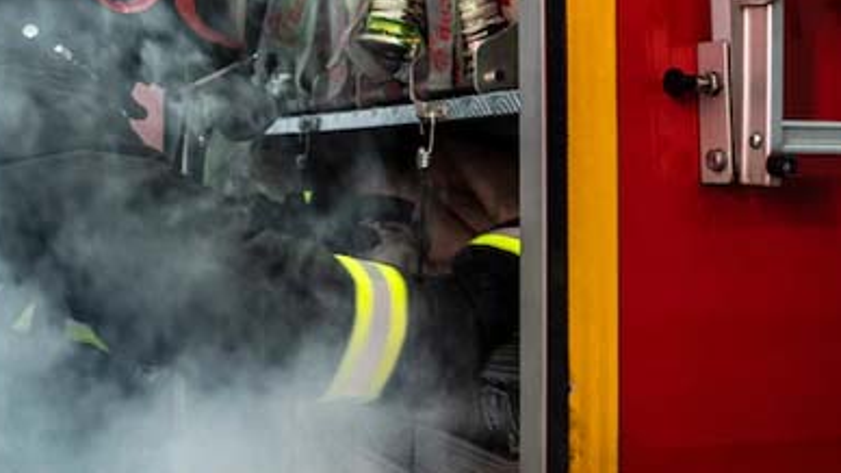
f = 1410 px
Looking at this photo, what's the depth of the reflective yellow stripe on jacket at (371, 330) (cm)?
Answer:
The depth is 132.8 centimeters.
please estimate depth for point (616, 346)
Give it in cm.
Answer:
It's roughly 114.9 centimeters from the lens.
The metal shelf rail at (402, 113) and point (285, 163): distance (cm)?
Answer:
About 51.3 centimeters.
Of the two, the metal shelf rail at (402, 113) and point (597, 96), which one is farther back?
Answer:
My answer is the metal shelf rail at (402, 113).
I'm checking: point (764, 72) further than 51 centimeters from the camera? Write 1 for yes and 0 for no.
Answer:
1
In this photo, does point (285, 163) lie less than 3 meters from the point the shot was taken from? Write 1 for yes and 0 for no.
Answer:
1
